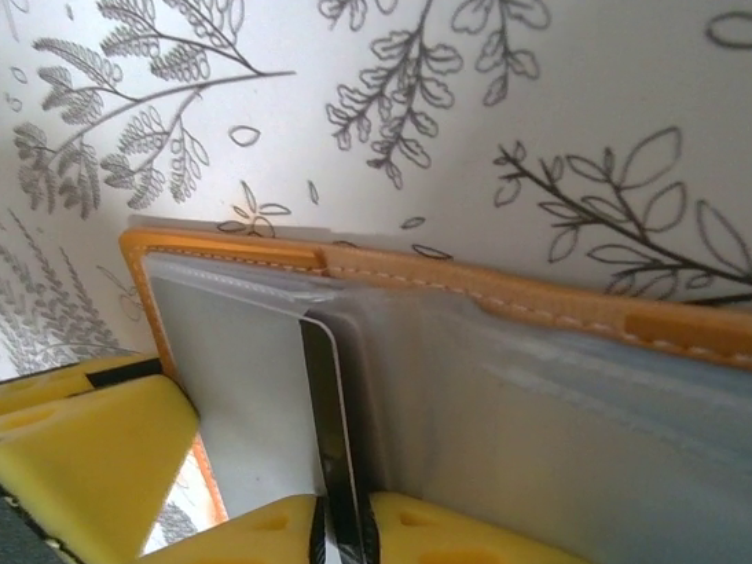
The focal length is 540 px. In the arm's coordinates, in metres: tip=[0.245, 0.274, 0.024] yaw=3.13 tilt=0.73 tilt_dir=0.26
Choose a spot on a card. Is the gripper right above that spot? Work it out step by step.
Card: at (330, 410)
Spot straight below the gripper: (347, 512)
Offset right in the picture ≈ -0.005 m
Offset up in the picture ≈ 0.020 m
Picture right, in the arm's axes = (cos(yaw), sin(yaw)) = (cos(3.13), sin(3.13)) = (-1.000, 0.012)
Picture up, in the arm's axes = (-sin(yaw), cos(yaw)) = (-0.012, -1.000)
Move = offset right · picture right + offset up · picture up = -0.005 · (-1.000, 0.012) + 0.020 · (-0.012, -1.000) = (0.005, -0.020) m
New position = tip + move = (0.245, 0.274) + (0.005, -0.020) = (0.250, 0.254) m
Distance to move = √(0.005² + (-0.020)²) = 0.021 m
Lined up (within 0.02 m)? 0.021 ≥ 0.02, so no
